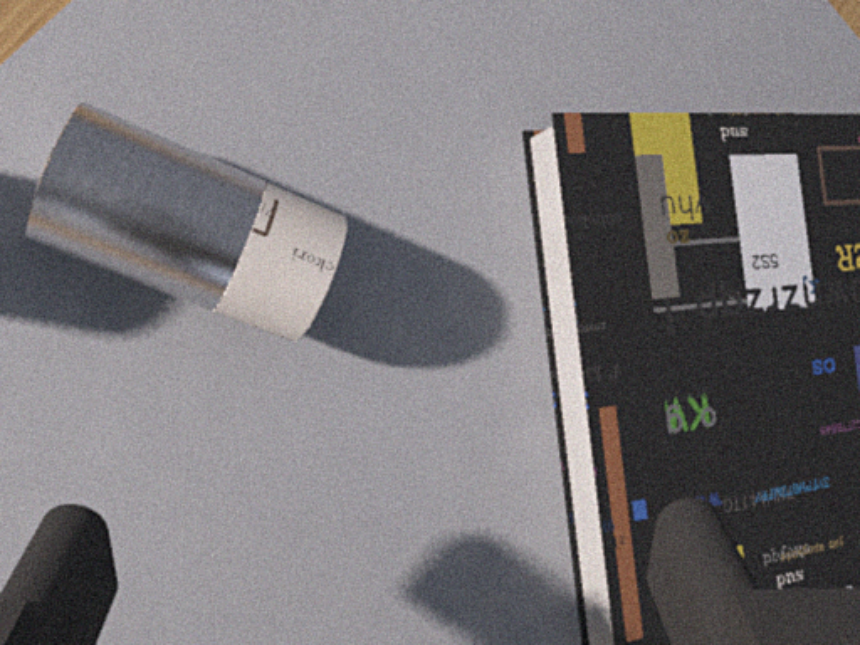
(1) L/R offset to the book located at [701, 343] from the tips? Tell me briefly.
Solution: Approximately 2.8 inches to the right.
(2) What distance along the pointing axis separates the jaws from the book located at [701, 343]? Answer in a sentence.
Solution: That'd be 2.9 inches.
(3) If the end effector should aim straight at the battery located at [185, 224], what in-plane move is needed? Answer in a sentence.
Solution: Shift it 1.3 inches to the left and 1.4 inches up.
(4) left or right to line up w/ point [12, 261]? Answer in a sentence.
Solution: The answer is left.
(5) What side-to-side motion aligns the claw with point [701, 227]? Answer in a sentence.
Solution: That's 2.9 inches to the right.
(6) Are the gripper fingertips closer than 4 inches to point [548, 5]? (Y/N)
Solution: N
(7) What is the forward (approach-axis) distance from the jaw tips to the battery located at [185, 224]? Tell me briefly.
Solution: Roughly 1.6 inches.
